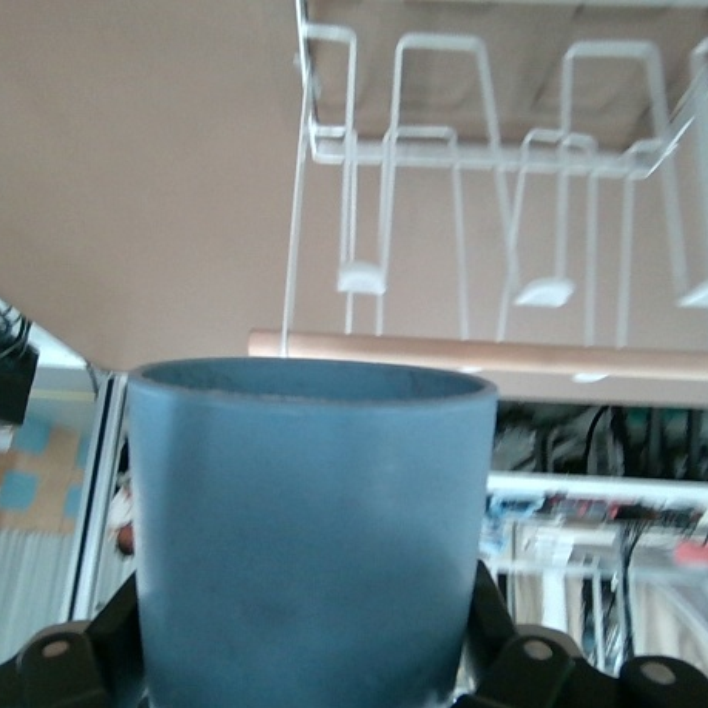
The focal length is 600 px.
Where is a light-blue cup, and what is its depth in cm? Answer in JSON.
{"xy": [312, 489], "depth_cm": 8.9}
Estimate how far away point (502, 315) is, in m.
0.651
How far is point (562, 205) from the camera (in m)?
0.448
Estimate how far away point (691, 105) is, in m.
0.343
